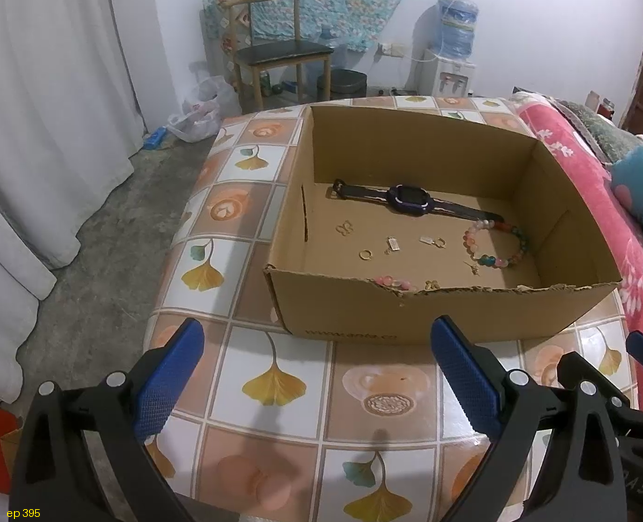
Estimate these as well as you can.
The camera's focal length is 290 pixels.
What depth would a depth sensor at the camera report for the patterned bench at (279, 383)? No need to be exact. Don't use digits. twenty-three centimetres
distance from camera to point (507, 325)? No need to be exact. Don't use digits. twenty centimetres
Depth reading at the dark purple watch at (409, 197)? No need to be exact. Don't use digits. thirty-three centimetres
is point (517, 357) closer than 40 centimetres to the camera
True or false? true
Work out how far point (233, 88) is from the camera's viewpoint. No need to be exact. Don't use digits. one hundred thirty-nine centimetres
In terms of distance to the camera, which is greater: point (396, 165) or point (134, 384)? point (396, 165)
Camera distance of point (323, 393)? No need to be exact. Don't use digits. twenty-two centimetres
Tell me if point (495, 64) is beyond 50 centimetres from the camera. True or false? true
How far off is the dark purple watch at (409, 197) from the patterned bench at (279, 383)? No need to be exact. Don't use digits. twenty-six centimetres
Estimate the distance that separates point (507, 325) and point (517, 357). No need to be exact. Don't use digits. seven centimetres
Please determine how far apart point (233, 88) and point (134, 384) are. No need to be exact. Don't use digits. one hundred seventy-five centimetres
